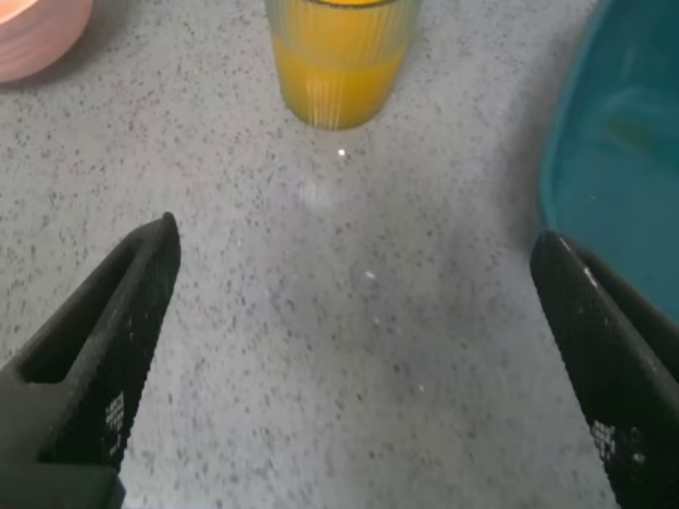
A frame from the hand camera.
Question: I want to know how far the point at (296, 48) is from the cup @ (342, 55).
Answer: 0.9 inches

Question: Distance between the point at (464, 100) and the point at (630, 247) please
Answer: 5.4 inches

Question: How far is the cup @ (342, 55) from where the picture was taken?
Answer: 9.4 inches

